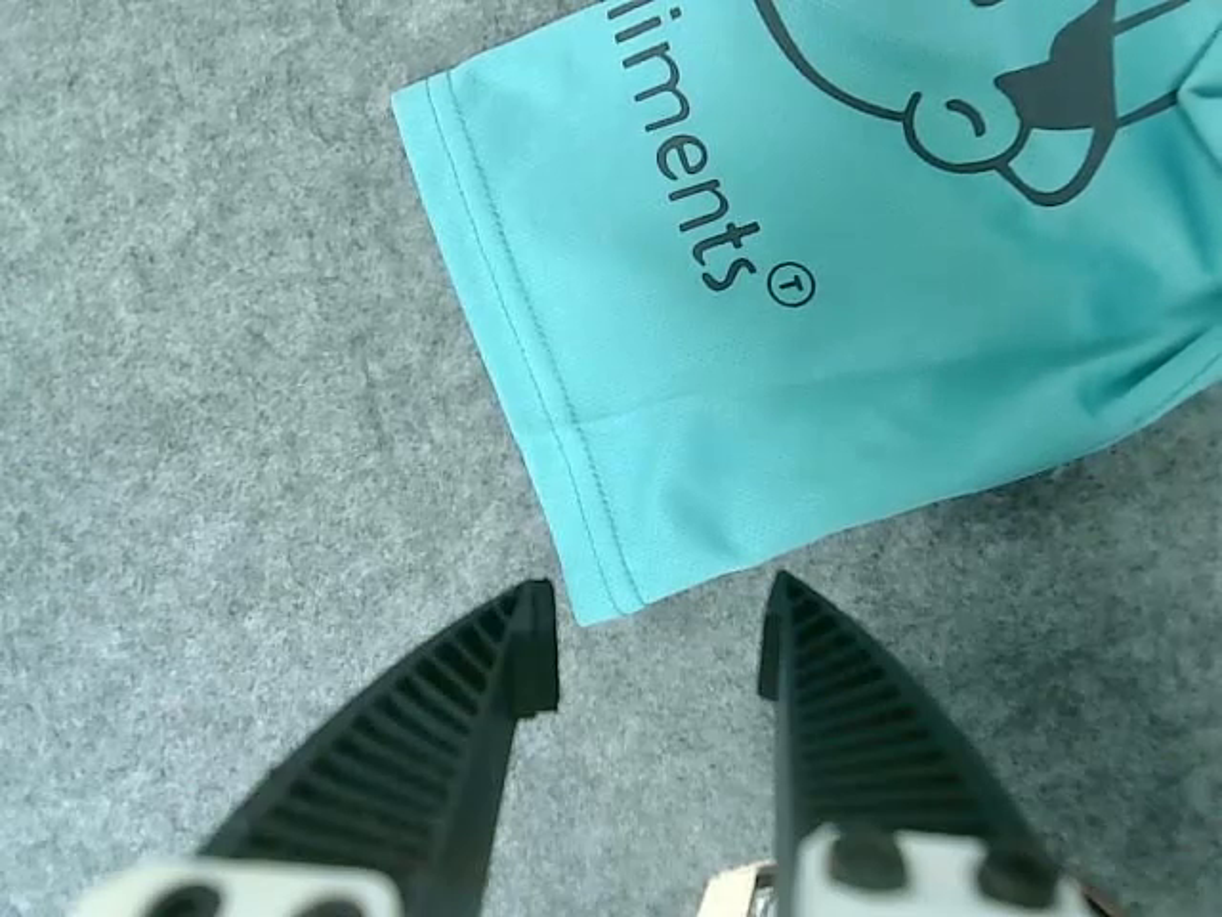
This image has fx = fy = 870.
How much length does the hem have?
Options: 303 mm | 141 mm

141 mm

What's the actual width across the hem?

17 mm

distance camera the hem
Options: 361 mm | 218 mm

218 mm

